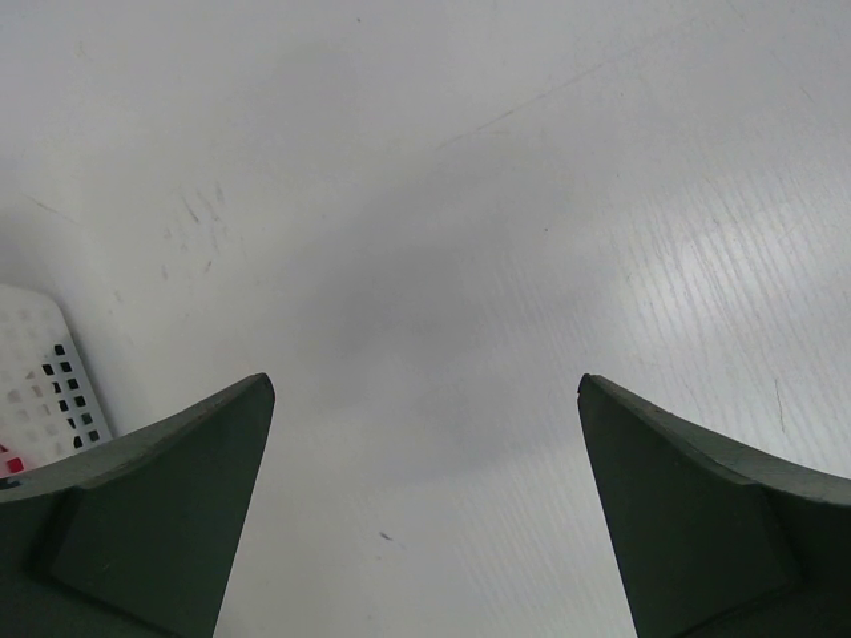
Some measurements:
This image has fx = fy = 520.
Left or right of the gripper: the white perforated basket @ column 51, row 418? Tell me briefly.
Measured against the claw, the white perforated basket @ column 51, row 418 lies left.
If the gripper moves 0.02 m in the direction it points, is it still short of the white perforated basket @ column 51, row 418, or not?
yes
